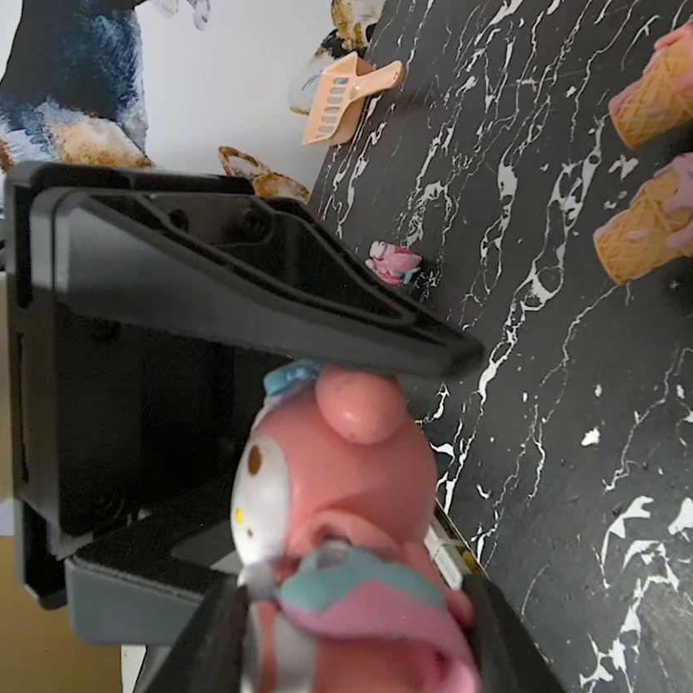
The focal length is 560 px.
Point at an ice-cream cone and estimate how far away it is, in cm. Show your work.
Position in the image: (655, 105)
Endpoints: (648, 66), (673, 127)
Size in the image = √((673 − 648)² + (127 − 66)²) = 66 px
Physical size ≈ 2.6 cm
Distance from the camera = focal length × physical size ÷ size in the image = 560 × 2.6 ÷ 66 = 22.1 cm
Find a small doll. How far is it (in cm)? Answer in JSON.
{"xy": [359, 680], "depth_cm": 7.3}
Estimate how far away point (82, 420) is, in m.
0.113
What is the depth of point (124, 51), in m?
0.595
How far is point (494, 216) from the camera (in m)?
0.351
